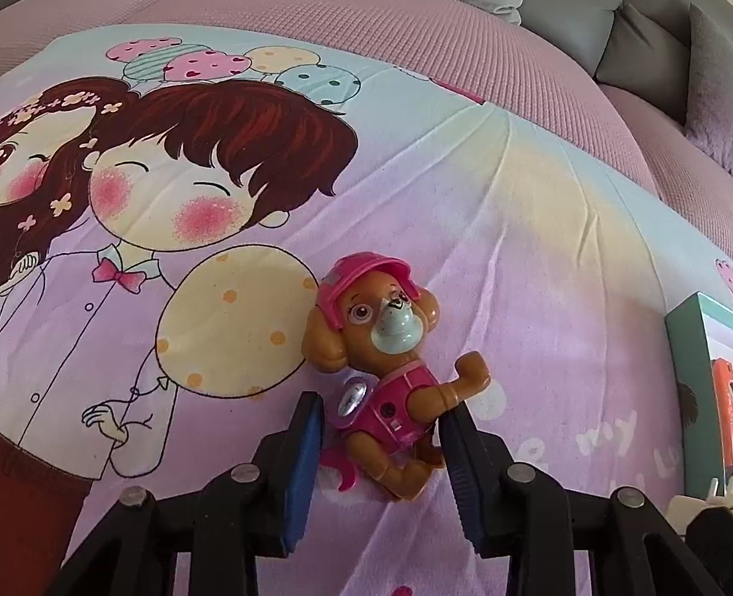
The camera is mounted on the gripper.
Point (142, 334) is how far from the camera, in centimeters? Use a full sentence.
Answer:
From where the picture was taken, point (142, 334) is about 12.3 centimeters away.
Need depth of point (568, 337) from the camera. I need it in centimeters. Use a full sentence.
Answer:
Point (568, 337) appears at a camera distance of 16.4 centimeters.
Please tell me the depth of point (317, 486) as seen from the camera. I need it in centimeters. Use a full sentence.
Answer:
From the viewpoint of this photo, point (317, 486) is 11.0 centimeters away.
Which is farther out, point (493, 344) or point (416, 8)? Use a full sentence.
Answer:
Seen from the camera, of point (493, 344) and point (416, 8) the further one is point (416, 8).
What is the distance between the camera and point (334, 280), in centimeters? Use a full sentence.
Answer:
In camera coordinates, point (334, 280) has a depth of 11.6 centimeters.
